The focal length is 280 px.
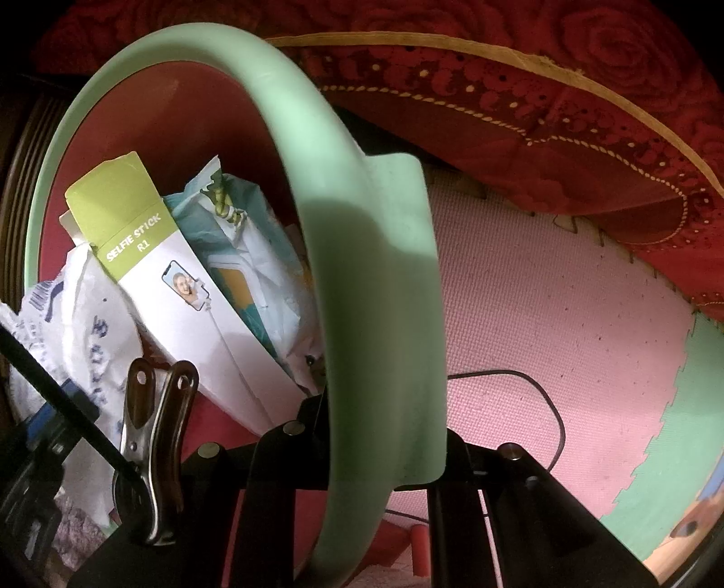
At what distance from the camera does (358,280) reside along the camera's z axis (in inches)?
2.05

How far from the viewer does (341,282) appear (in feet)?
0.169

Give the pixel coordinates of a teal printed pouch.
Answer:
(244, 254)

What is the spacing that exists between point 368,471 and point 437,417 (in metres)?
0.020

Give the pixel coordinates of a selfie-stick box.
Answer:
(181,288)

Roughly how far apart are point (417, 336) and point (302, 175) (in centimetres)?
4.0

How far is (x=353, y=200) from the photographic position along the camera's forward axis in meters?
0.051

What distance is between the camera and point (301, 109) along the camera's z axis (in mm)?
47

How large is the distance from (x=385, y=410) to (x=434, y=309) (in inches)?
0.94

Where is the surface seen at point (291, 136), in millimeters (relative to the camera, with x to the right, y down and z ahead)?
(-13, -35, 48)

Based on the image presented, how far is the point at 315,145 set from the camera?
0.048m

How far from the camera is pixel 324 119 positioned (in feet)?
0.158

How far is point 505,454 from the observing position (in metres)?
0.064

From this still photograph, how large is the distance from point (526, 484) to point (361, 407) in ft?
0.175

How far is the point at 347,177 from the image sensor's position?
0.050 metres

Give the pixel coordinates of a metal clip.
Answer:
(153,452)

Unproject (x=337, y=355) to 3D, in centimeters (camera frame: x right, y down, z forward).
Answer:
(-0.3, 0.9, 5.2)
